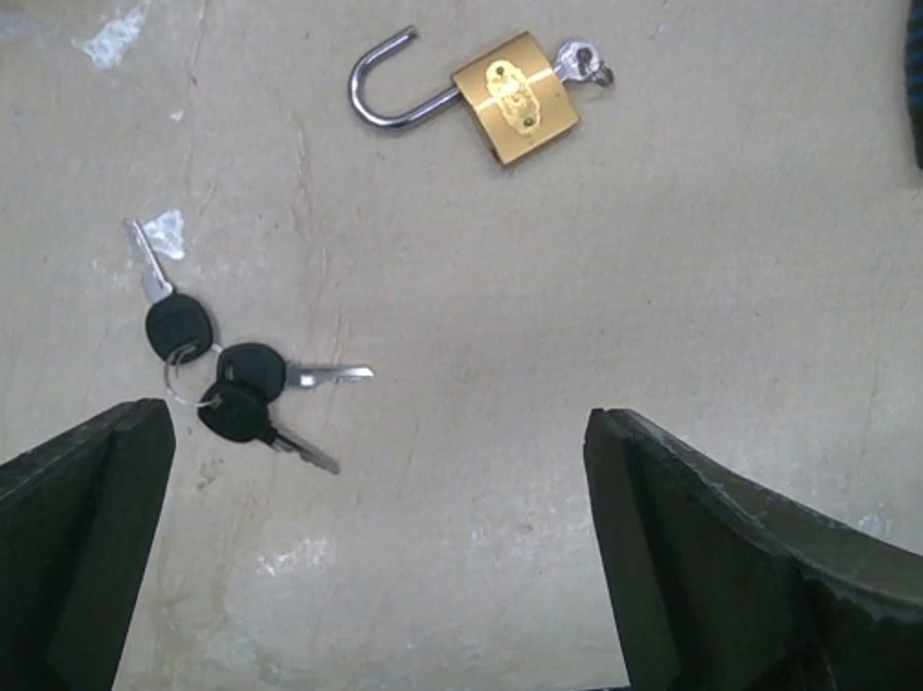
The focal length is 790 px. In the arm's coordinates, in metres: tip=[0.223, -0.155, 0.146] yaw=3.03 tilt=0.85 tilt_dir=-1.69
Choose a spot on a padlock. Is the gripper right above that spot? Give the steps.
Padlock: at (511, 88)
Going straight down, the gripper lands at: (386, 363)
Error right in the picture: about 0.041 m
Error up in the picture: about 0.094 m
Picture right, in the arm's axes = (cos(yaw), sin(yaw)) = (cos(3.03), sin(3.03)) = (-0.994, 0.111)
Picture up, in the arm's axes = (-sin(yaw), cos(yaw)) = (-0.111, -0.994)
Move = error right * picture right + error up * picture up = 0.041 * (-0.994, 0.111) + 0.094 * (-0.111, -0.994) = (-0.051, -0.089) m
Target = tip + move = (0.223, -0.155) + (-0.051, -0.089) = (0.172, -0.244) m
Length of the move = sqrt((-0.051)^2 + (-0.089)^2) = 0.103 m
Lined up (within 0.02 m)? 0.103 >= 0.02, so no
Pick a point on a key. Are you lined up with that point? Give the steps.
Key: at (235, 413)
Going straight down, the gripper lands at: (386, 363)
Error right in the picture: about -0.052 m
Error up in the picture: about -0.018 m
Picture right, in the arm's axes = (cos(yaw), sin(yaw)) = (cos(3.03), sin(3.03)) = (-0.994, 0.111)
Picture up, in the arm's axes = (-sin(yaw), cos(yaw)) = (-0.111, -0.994)
Move = error right * picture right + error up * picture up = -0.052 * (-0.994, 0.111) + (-0.018) * (-0.111, -0.994) = (0.054, 0.012) m
Target = tip + move = (0.223, -0.155) + (0.054, 0.012) = (0.277, -0.143) m
Length of the move = sqrt(0.054^2 + 0.012^2) = 0.055 m
Lined up (within 0.02 m)? 0.055 >= 0.02, so no
